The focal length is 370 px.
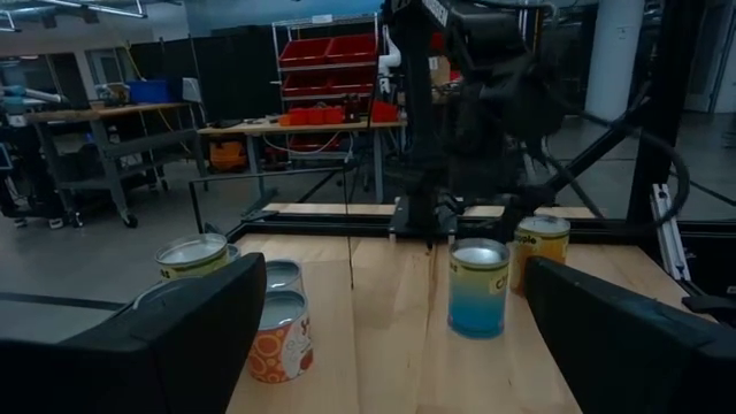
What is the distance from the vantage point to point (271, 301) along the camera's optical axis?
0.356 metres

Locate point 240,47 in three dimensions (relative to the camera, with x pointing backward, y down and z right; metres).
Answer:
(-3.518, -1.546, -1.233)

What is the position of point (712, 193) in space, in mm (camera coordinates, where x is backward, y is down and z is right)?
(-2887, -130, 2680)

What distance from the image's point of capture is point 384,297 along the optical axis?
52.6 cm

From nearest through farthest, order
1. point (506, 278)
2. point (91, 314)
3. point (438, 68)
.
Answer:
point (506, 278) → point (91, 314) → point (438, 68)

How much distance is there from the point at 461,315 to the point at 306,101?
130.78 inches

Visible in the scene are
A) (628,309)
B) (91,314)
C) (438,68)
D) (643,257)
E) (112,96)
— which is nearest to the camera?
(628,309)

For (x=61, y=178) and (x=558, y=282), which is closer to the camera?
(x=558, y=282)

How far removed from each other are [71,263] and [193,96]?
174.0 centimetres

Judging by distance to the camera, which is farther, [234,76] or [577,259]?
[234,76]

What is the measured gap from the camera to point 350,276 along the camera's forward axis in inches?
19.44

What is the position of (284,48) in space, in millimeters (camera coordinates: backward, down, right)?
(-3476, -1514, -806)

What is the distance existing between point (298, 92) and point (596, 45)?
366.0 centimetres

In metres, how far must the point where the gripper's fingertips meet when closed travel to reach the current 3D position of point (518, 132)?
0.290

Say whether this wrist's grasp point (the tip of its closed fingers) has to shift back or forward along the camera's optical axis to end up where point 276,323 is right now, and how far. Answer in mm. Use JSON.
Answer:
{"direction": "forward", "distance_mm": 220}

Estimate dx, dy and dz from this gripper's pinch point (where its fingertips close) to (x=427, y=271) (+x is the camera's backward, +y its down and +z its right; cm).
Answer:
(-47.4, 7.7, 7.8)

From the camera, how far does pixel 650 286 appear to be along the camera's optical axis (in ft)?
1.687

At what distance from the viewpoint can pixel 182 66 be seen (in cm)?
436.2

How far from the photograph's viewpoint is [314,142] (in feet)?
11.414

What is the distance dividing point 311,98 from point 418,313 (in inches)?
128.06

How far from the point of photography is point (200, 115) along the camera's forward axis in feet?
11.545

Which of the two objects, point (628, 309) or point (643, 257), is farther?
point (643, 257)

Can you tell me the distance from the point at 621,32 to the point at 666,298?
510.4 centimetres

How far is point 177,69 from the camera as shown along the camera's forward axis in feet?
14.400

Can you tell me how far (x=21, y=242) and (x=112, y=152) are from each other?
38.03 inches

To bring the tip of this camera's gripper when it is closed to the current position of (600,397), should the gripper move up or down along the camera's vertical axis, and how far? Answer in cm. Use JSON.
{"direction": "down", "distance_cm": 2.1}

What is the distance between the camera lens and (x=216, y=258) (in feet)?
1.188
